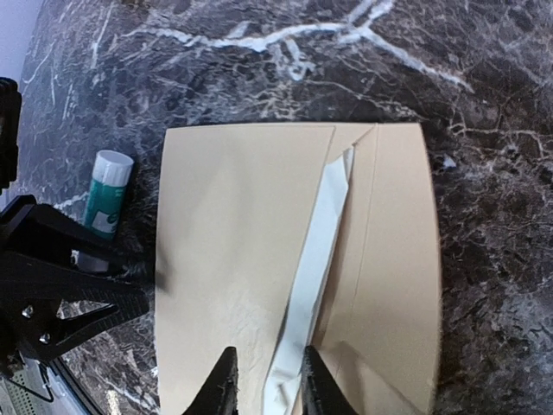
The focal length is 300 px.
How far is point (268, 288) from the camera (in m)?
0.115
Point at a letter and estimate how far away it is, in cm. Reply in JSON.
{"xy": [315, 251], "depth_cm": 10.4}
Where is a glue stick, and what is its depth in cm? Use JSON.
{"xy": [108, 203], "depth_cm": 15.9}
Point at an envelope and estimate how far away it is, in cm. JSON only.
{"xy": [225, 225], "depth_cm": 12.8}
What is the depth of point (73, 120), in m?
0.229
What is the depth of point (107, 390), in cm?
21.7
